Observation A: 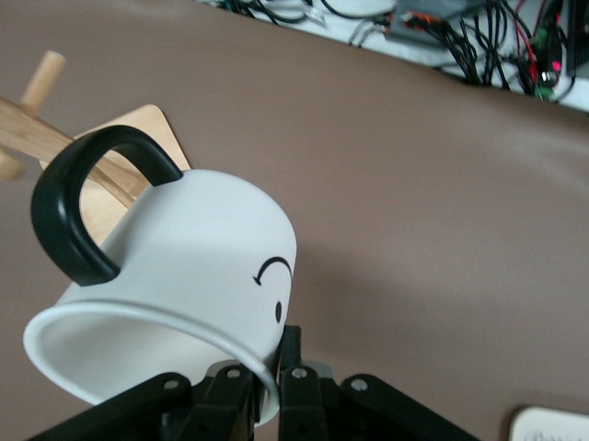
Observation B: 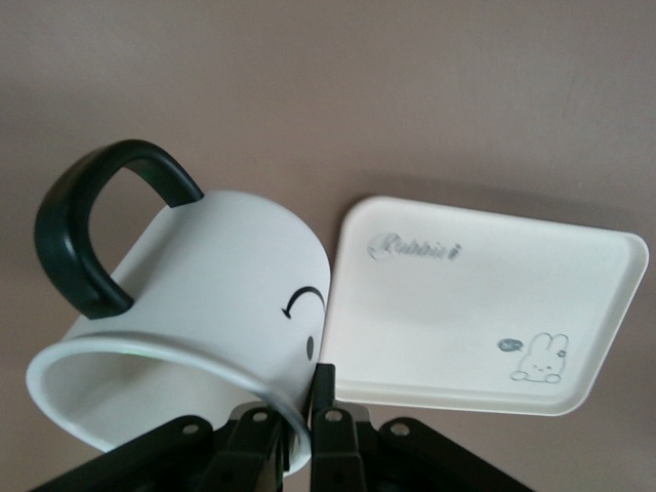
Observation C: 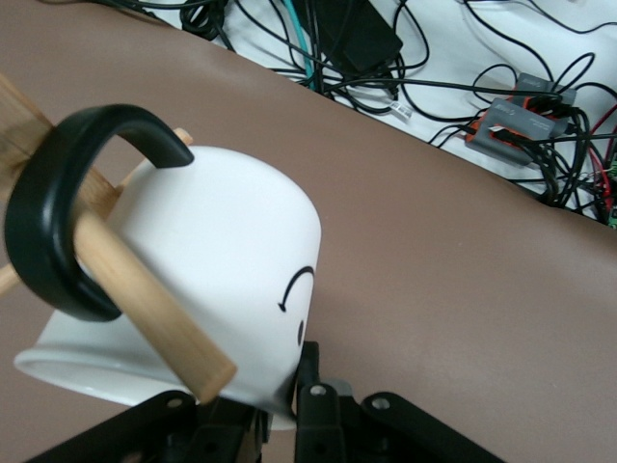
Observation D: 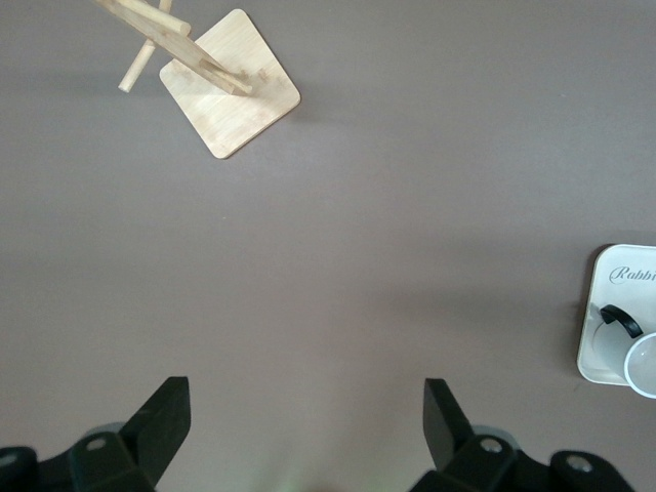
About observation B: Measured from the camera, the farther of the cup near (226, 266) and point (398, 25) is point (398, 25).
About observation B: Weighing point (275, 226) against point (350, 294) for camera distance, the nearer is point (275, 226).
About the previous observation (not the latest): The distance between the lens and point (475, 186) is 50 cm.
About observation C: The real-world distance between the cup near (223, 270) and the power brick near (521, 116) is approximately 51 cm.
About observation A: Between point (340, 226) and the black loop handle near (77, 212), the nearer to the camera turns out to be the black loop handle near (77, 212).
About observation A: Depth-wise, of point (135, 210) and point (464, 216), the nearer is point (135, 210).
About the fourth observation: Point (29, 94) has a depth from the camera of 63 cm.
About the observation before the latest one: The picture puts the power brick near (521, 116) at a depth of 49 cm.
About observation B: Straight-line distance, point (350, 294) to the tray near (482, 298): 13 cm.
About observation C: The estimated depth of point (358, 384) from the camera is 42 cm.
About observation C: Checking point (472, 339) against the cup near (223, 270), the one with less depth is the cup near (223, 270).
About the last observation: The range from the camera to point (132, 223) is 65 cm.
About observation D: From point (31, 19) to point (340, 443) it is 84 cm.
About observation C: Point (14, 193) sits 9 cm from the camera.
